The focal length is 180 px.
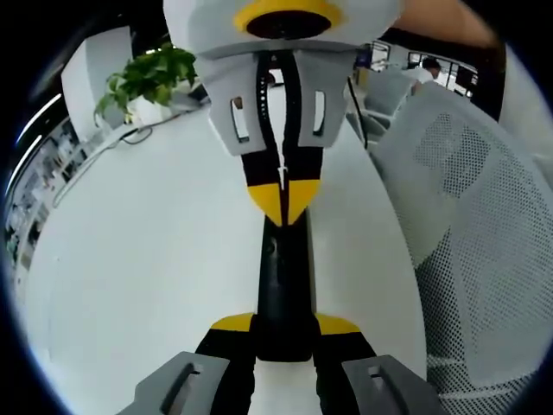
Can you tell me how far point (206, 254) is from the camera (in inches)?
6.17

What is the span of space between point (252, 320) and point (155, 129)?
59.2cm

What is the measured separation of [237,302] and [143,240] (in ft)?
0.46

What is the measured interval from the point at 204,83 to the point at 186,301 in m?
0.16

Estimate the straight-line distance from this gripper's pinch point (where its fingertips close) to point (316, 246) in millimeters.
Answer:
54

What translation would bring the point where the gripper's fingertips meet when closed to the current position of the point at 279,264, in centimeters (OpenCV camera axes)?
(-0.2, -1.9, 0.9)

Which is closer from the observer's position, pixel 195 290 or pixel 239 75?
pixel 239 75

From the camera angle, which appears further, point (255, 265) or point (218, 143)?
point (218, 143)

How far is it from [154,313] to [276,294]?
0.12 meters

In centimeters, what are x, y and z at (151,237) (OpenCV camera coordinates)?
(-15.5, 1.8, 16.9)

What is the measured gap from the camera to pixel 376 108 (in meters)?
1.03

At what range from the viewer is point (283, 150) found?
4.21 inches

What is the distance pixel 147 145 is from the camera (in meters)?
0.33

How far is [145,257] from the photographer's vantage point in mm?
154

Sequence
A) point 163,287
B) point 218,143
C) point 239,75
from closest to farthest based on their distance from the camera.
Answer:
1. point 239,75
2. point 163,287
3. point 218,143

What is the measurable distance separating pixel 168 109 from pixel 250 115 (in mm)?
572

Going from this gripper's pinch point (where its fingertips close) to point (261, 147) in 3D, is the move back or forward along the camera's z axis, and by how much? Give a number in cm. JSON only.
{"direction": "back", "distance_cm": 3.0}

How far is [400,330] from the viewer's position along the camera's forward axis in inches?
4.24

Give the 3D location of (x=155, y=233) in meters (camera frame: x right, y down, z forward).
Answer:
(-0.150, 0.013, 0.172)

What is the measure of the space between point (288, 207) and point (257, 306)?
0.08 m

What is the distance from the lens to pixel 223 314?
125 mm

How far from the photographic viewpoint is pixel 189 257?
0.15 m

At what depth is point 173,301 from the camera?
0.13 m

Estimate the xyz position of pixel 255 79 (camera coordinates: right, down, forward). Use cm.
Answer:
(-1.5, -6.9, 6.9)

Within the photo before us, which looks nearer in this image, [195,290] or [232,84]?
[232,84]

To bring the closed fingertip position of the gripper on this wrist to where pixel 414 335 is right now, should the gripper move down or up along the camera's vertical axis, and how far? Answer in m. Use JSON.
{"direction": "down", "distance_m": 0.044}

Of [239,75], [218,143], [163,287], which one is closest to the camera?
[239,75]
